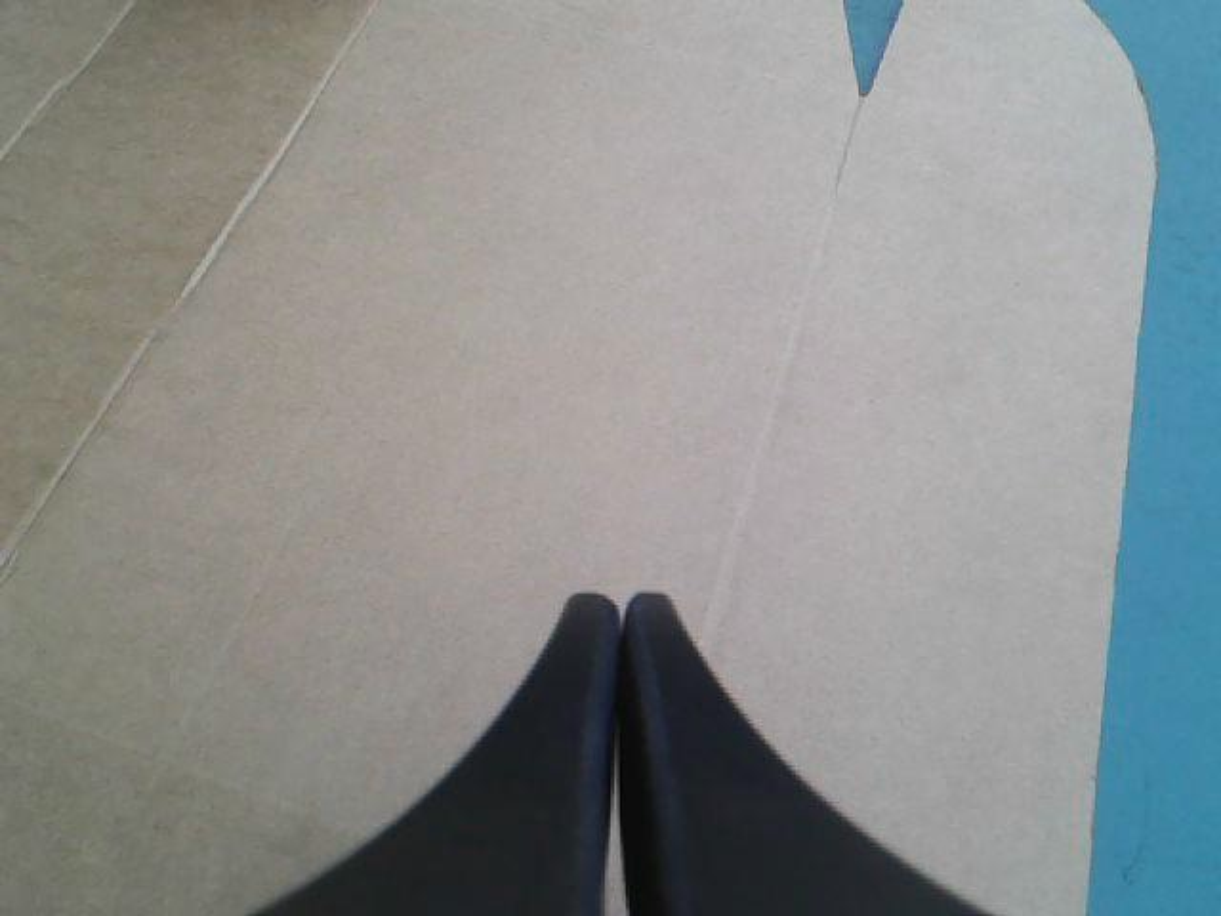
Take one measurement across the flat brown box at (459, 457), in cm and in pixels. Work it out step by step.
Real span ≈ 30.1 cm
Edge pixels: (79, 457), (1124, 457)
Span in the image = 1124 − 79 = 1045 px
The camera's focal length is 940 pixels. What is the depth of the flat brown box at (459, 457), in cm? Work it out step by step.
Depth = focal length × real span / span in the image = 940 × 30.1 / 1045 = 27.1 cm
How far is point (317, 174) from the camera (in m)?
0.324
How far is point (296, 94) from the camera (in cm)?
34.1
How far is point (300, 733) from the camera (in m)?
0.239
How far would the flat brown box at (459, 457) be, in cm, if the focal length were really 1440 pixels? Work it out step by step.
Depth = focal length × real span / span in the image = 1440 × 30.1 / 1045 = 41.5 cm
